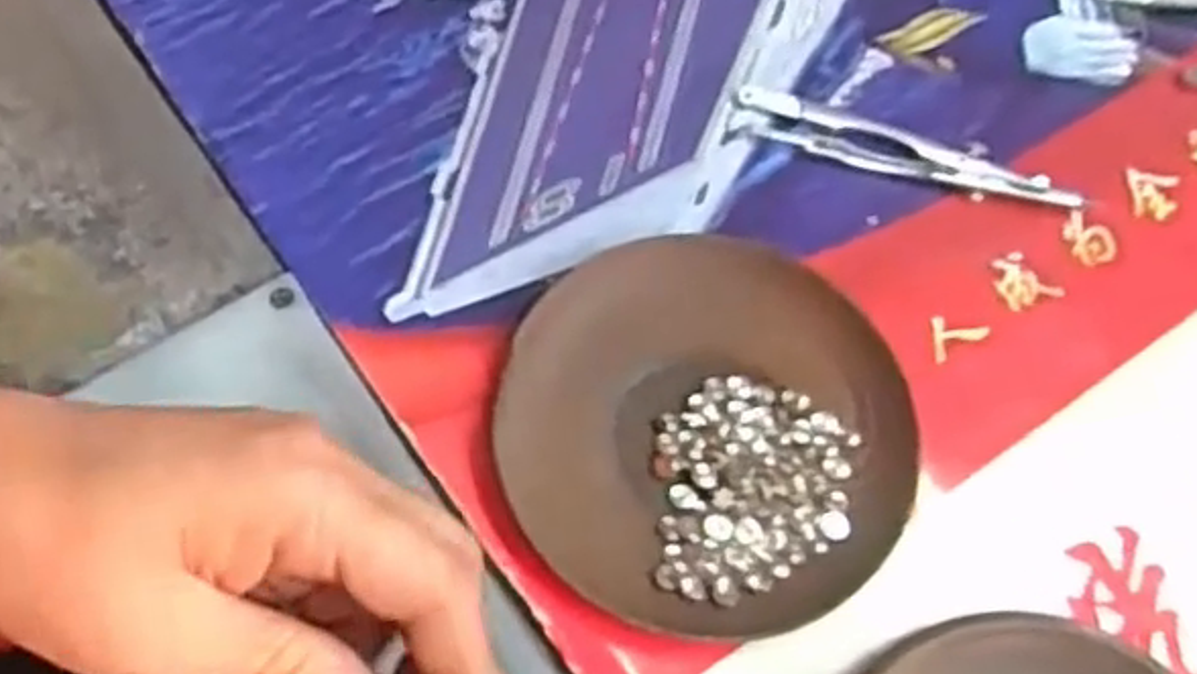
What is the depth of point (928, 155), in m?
0.38
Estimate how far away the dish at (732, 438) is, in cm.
34.6
